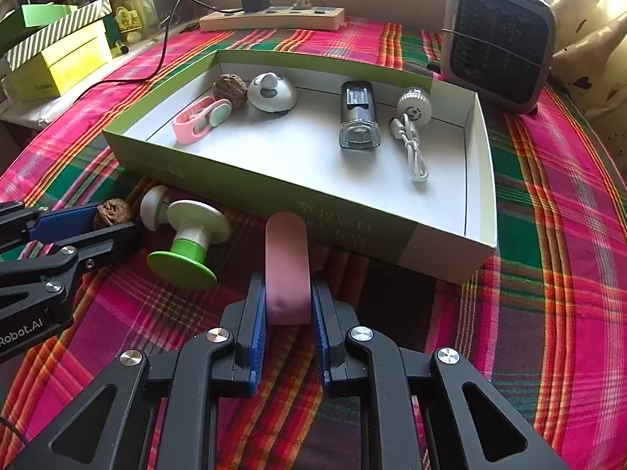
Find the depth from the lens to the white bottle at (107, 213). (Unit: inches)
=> not in frame
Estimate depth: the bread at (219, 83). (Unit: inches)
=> no bread in view
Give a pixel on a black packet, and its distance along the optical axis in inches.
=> no black packet in this image
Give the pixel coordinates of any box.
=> (479, 175)
